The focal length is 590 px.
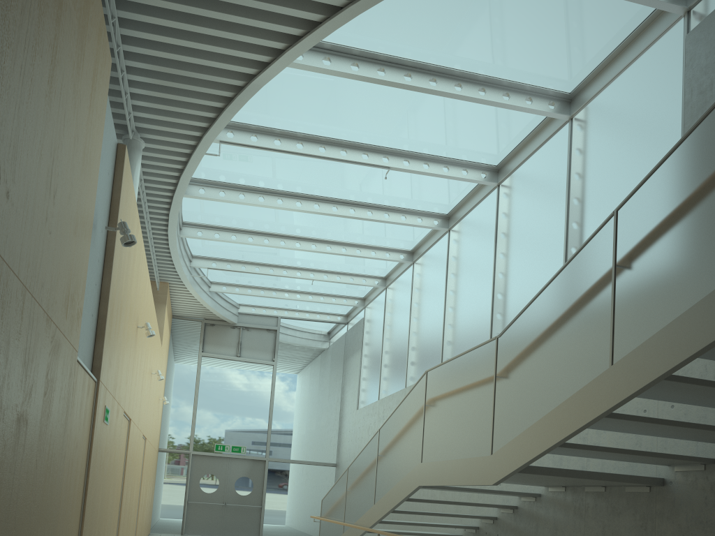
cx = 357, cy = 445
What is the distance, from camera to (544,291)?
14.3 ft

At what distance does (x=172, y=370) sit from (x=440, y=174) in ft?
31.0

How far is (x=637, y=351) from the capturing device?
334cm

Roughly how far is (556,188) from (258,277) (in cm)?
809

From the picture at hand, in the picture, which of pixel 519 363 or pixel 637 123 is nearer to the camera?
pixel 519 363

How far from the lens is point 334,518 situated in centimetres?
979

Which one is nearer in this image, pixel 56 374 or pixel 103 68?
pixel 56 374

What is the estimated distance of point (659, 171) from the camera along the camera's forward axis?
333 cm

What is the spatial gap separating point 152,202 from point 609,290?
740 cm

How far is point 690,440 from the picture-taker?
4553 millimetres

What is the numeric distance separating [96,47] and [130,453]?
5.31m

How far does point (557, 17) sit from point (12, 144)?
18.4 ft

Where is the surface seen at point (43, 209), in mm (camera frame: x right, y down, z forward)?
(-1485, -1116, 2806)

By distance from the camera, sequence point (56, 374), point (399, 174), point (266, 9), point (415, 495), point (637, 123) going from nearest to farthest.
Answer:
point (56, 374) < point (266, 9) < point (637, 123) < point (399, 174) < point (415, 495)

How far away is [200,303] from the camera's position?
1423cm

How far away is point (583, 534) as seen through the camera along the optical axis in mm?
6056

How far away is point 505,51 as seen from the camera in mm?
6216

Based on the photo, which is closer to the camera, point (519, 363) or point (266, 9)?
point (519, 363)

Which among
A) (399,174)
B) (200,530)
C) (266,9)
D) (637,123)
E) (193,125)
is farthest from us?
(200,530)

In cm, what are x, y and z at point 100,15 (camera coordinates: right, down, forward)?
(-157, -263, 362)

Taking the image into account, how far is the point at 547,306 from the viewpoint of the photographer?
14.1 ft

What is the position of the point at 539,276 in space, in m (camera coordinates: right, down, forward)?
(2.26, -2.11, 7.38)

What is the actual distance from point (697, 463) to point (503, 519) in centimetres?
316
